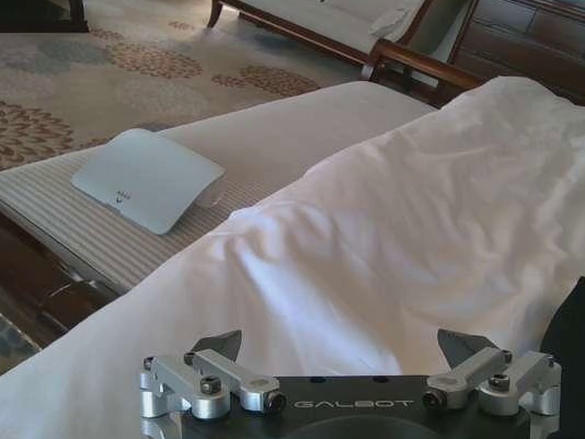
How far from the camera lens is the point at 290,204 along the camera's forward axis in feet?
1.27

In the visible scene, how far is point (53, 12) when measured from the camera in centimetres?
257.9

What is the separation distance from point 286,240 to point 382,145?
0.931 feet

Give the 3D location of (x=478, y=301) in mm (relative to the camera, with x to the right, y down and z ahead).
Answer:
(172, 76, 389)

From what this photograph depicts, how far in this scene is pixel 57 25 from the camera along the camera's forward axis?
2514 mm

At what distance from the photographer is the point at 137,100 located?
205.3 cm

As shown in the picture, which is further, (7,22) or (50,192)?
(7,22)

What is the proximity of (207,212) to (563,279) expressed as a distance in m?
0.50

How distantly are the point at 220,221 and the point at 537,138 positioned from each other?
27.77 inches

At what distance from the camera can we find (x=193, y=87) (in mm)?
2349

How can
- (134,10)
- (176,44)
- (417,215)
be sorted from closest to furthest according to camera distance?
1. (417,215)
2. (176,44)
3. (134,10)

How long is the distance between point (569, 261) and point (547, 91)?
1140 millimetres

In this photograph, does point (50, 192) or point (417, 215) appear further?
point (50, 192)

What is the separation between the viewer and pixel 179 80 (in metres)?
2.37

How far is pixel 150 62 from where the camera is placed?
8.145 ft

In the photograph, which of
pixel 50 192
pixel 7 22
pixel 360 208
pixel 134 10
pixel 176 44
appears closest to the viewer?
pixel 360 208

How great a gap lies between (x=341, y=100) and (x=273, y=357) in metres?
1.17

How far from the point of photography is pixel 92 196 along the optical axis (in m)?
0.65

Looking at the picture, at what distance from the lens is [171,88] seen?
2.26 meters

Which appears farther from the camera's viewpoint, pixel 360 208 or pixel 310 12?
pixel 310 12

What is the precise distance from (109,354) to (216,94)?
7.376ft

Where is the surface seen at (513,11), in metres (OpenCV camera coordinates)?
(1.335, -1.260, 2.592)

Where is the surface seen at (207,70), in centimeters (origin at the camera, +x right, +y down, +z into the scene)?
(-49.7, -87.3, 261.4)
